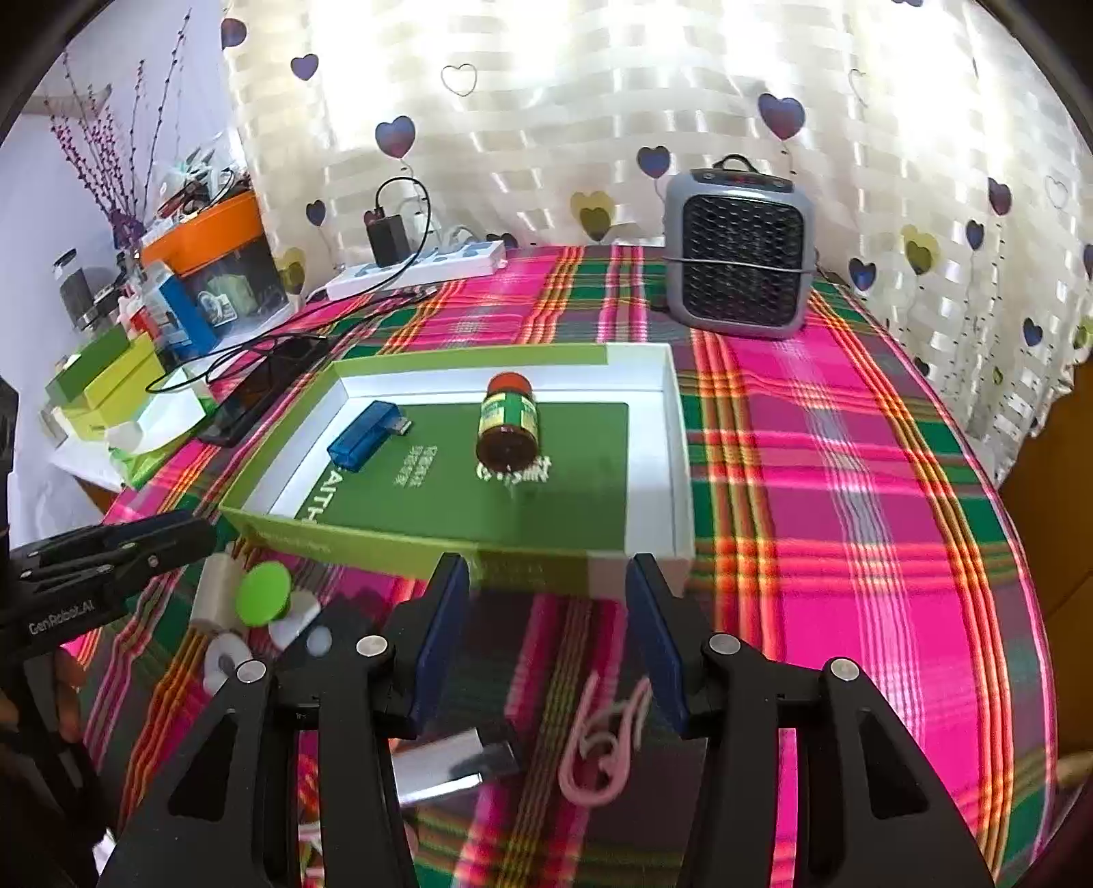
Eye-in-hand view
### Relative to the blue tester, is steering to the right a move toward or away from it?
away from

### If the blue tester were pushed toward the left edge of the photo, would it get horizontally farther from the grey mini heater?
yes

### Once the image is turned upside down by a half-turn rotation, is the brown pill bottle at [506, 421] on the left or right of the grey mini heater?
right

